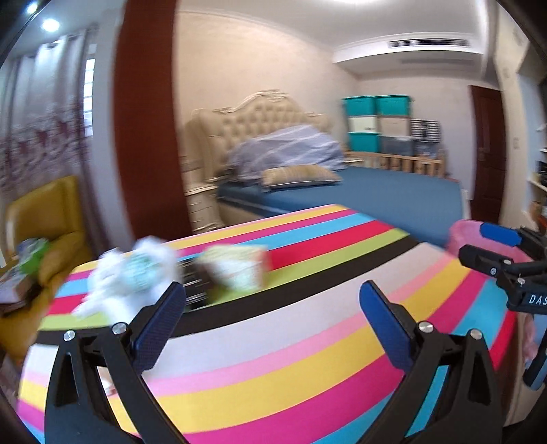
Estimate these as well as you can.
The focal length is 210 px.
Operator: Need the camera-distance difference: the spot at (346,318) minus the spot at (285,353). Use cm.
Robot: Close to 3.5 cm.
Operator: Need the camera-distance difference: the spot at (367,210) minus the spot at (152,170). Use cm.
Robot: Close to 25.9 cm.
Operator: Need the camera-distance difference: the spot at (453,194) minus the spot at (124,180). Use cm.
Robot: Close to 49.3 cm.
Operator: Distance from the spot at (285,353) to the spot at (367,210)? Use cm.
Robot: Straight line: 85.0 cm.
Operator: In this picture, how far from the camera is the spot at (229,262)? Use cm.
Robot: It's about 26.9 cm away.
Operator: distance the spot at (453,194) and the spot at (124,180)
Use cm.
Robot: About 184.8 cm, straight-line.
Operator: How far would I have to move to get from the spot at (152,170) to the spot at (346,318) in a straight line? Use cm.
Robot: It comes to 72.6 cm.
